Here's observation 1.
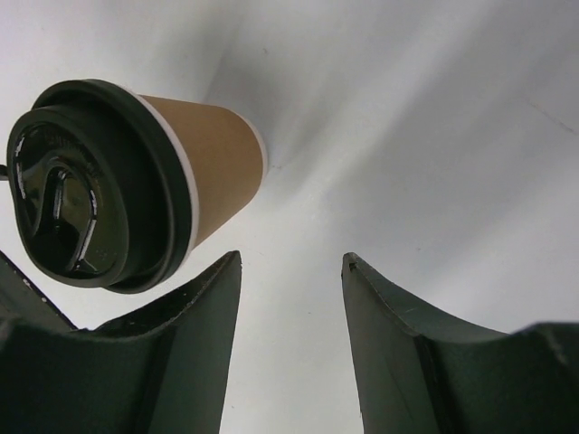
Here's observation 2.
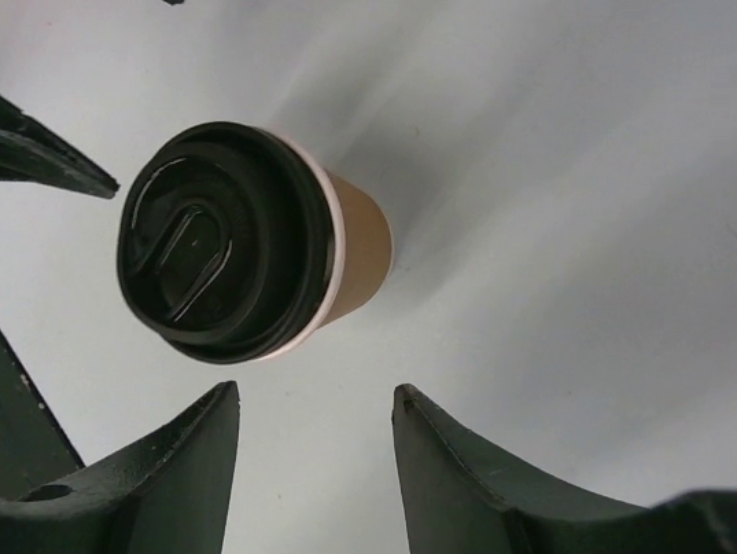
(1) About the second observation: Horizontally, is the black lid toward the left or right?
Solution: left
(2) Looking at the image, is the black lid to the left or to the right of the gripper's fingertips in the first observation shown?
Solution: left
